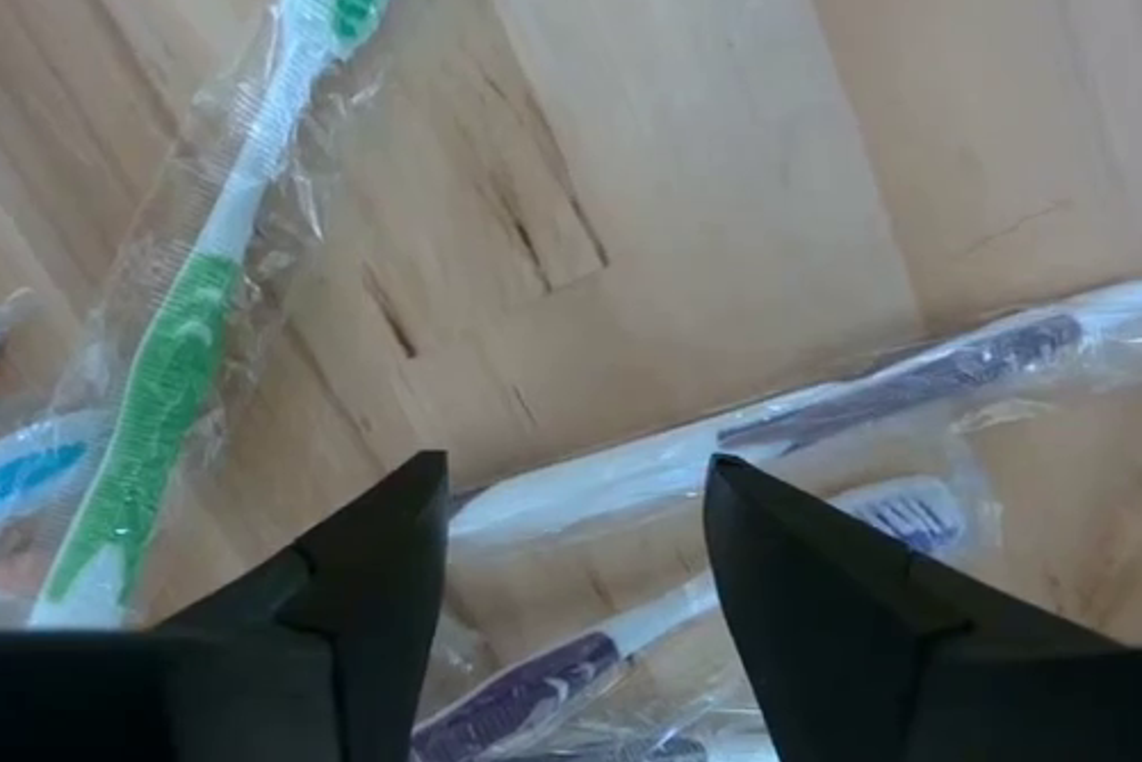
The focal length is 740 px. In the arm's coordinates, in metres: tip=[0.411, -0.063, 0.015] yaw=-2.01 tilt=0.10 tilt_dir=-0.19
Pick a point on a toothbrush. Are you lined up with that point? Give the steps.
Toothbrush: pixel (76, 601)
Spot straight below the gripper: (571, 425)
Offset right in the image: about -0.082 m
Offset up in the image: about -0.024 m
Image right, in the arm's axes = (cos(yaw), sin(yaw)) = (cos(-2.01), sin(-2.01)) = (-0.425, -0.905)
Image up, in the arm's axes = (-sin(yaw), cos(yaw)) = (0.905, -0.425)
Move = offset right * image right + offset up * image up = -0.082 * (-0.425, -0.905) + (-0.024) * (0.905, -0.425) = (0.013, 0.084) m
Goal = tip + move = (0.411, -0.063) + (0.013, 0.084) = (0.424, 0.021) m
Length of the move = sqrt(0.013^2 + 0.084^2) = 0.085 m
Lined up (within 0.02 m)? 0.085 >= 0.02, so no
